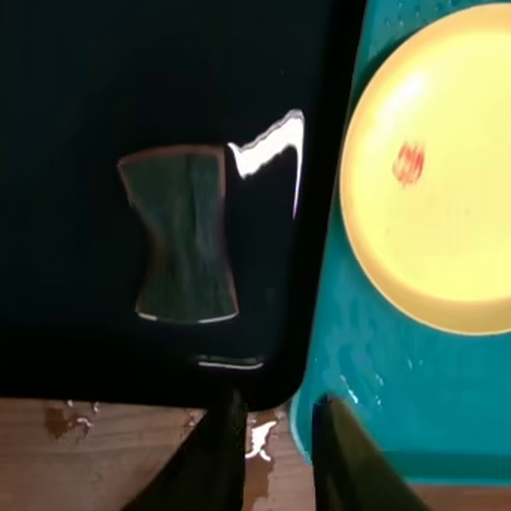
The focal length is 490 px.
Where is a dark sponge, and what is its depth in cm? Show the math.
Position in the image: (181, 235)
Opposite edges: (169, 146), (185, 325)
Size in pixels = sqrt((185 - 169)^2 + (325 - 146)^2) = 180 px
Real size: about 9.2 cm
Distance from the camera = focal length * real size / size in pixels = 490 * 9.2 / 180 = 25.0 cm
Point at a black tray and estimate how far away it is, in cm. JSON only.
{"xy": [41, 94], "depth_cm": 24.8}
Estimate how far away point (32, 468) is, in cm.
28.5
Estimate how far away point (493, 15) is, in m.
0.258
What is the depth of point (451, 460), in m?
0.325
